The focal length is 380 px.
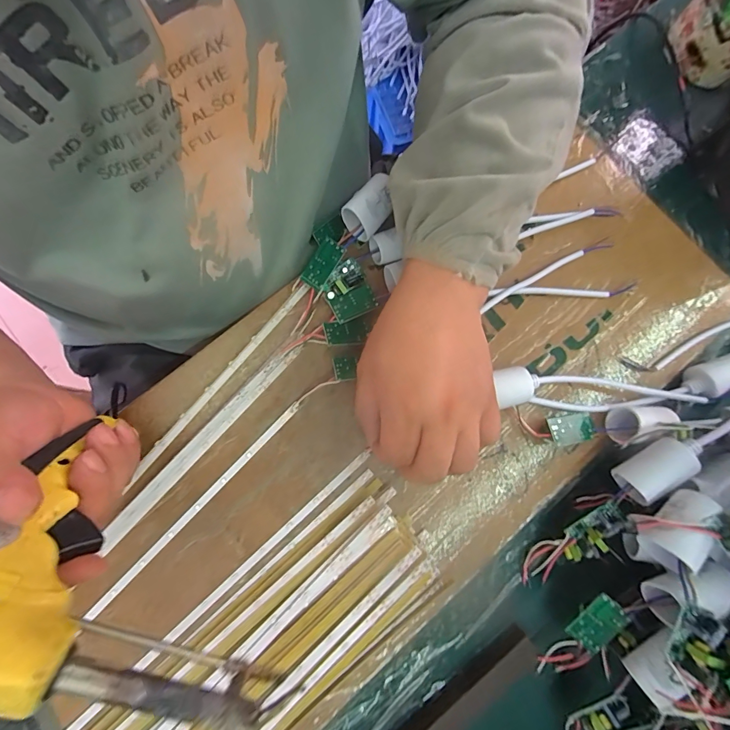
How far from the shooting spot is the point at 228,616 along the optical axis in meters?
0.262

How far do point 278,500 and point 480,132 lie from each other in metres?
0.276

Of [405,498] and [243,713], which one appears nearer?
[243,713]

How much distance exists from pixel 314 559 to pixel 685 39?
0.547 metres

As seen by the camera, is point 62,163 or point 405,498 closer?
point 62,163

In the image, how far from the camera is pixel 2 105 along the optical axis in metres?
0.170

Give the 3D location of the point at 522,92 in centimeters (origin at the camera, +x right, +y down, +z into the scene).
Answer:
(9.1, -15.8, 22.3)

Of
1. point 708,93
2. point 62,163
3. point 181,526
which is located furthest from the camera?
point 708,93

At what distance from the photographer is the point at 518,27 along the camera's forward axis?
0.222m

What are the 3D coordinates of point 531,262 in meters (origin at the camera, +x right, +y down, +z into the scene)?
(0.142, -0.088, 0.329)

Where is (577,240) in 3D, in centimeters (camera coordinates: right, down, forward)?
(18.2, -10.7, 32.9)

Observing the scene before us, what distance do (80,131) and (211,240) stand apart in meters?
0.088

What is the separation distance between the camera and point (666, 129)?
0.361 m

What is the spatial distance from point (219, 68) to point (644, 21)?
419mm

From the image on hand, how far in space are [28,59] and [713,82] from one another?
52.5cm

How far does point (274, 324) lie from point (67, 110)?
0.168 metres

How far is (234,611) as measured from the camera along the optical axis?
263 millimetres

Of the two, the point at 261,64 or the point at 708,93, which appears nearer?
the point at 261,64

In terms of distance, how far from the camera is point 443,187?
0.741ft

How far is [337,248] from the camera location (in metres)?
0.293

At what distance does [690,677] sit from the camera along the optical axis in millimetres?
208

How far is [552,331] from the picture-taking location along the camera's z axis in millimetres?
316

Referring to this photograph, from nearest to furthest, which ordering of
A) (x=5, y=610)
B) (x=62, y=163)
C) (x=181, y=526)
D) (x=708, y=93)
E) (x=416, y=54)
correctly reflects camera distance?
1. (x=5, y=610)
2. (x=62, y=163)
3. (x=181, y=526)
4. (x=708, y=93)
5. (x=416, y=54)
